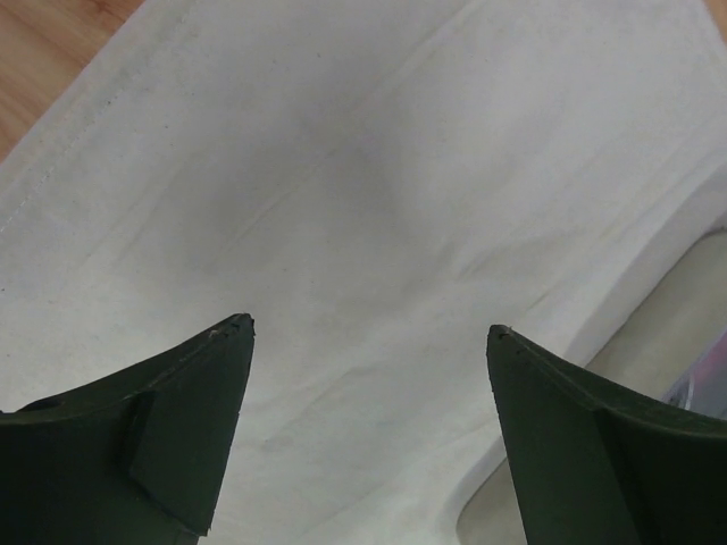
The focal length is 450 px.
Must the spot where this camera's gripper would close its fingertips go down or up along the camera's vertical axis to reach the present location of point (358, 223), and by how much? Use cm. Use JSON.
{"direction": "up", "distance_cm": 3.9}

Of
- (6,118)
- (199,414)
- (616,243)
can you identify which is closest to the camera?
(199,414)

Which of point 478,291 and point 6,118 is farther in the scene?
point 478,291

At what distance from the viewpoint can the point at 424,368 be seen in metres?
0.202

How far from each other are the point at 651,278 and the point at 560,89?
11.1 cm

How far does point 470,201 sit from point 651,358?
11.6cm

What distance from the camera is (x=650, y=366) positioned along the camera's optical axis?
204mm

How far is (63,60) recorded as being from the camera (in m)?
0.134

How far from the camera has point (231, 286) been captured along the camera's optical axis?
0.167 meters

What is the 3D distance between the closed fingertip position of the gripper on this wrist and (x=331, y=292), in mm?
35

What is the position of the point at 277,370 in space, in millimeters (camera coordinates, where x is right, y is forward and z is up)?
(-38, 182, -39)

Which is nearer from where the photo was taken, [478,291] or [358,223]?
[358,223]

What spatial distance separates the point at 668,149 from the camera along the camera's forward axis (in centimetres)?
20.5

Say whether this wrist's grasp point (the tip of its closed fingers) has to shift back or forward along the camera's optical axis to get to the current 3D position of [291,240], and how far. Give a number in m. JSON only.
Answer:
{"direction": "forward", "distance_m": 0.019}

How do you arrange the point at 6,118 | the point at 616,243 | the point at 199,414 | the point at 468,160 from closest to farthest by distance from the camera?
the point at 199,414 < the point at 6,118 < the point at 468,160 < the point at 616,243

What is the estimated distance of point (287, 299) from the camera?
17.5 cm

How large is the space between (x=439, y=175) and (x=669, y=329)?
136 mm

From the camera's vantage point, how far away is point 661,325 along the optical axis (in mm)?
214

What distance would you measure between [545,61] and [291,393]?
6.72 inches

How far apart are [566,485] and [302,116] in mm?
136

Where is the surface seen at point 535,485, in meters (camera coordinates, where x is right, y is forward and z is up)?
(0.039, 0.104, -0.049)

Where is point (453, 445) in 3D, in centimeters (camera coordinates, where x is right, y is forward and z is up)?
(4.1, 22.0, -8.4)

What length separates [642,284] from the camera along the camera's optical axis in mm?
224

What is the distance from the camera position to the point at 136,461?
0.077 meters

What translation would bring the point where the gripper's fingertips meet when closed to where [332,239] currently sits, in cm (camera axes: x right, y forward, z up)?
(-1.4, 2.4, 3.3)

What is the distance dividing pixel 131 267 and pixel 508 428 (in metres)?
0.135

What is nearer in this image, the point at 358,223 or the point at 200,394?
the point at 200,394
